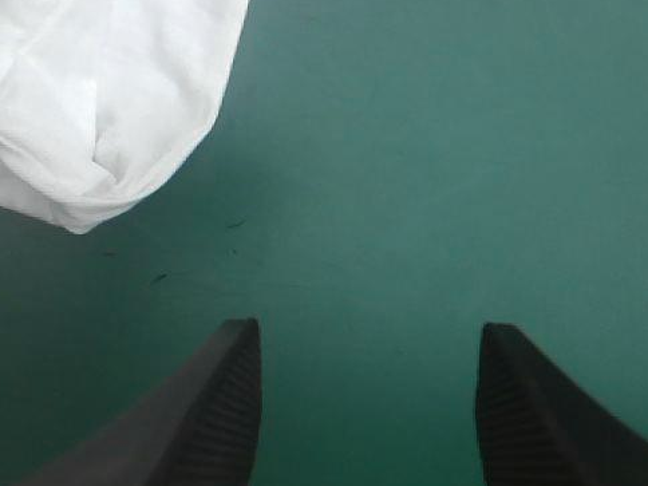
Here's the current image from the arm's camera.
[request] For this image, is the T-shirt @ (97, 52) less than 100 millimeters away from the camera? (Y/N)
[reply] N.
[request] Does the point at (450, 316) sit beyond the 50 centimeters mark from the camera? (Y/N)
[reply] N.
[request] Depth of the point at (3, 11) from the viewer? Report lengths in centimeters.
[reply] 21.7 centimeters.
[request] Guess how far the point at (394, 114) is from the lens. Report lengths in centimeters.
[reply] 25.6 centimeters.
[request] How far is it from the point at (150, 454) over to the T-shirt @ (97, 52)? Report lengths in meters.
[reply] 0.179 meters.
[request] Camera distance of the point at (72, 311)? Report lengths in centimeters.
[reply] 24.2 centimeters.
